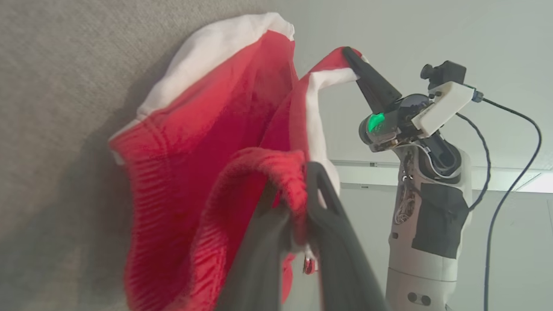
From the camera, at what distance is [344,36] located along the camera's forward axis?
2.471 ft

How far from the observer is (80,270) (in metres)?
0.133

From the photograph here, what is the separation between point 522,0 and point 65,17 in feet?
2.704

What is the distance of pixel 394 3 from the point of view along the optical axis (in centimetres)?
64.8

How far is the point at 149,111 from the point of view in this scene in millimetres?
160

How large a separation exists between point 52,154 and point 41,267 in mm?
43

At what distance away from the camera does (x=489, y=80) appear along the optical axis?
0.808 meters

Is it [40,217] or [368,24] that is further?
[368,24]

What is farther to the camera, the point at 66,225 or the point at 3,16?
the point at 66,225

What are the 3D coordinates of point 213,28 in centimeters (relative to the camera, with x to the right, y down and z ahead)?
(-4.5, -9.2, 21.7)

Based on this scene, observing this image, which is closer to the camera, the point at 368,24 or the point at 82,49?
the point at 82,49

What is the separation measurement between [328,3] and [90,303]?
0.712 meters

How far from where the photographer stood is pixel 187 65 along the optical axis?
0.185m

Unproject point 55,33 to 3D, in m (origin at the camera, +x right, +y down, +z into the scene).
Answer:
(-0.084, -0.046, 0.116)

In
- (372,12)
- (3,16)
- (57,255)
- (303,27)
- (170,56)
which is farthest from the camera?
(303,27)

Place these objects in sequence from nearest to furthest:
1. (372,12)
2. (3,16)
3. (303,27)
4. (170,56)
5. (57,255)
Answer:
(3,16) < (57,255) < (170,56) < (372,12) < (303,27)

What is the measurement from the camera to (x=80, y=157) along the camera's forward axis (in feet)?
0.421

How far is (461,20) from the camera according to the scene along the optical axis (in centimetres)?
65.4

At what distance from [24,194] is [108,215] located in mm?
40

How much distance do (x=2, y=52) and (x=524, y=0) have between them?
2.791 ft

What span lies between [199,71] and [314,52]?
680mm

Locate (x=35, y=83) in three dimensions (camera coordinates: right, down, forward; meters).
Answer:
(-0.086, -0.026, 0.110)

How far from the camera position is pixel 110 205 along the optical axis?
0.145 m
